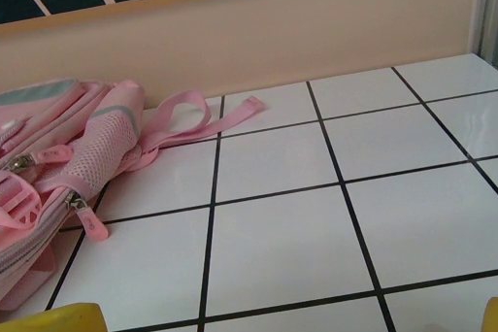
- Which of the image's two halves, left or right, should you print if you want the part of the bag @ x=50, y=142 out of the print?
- right
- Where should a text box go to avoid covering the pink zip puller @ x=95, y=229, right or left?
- right
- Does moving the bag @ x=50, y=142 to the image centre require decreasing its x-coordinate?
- no
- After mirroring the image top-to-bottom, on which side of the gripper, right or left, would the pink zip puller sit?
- left
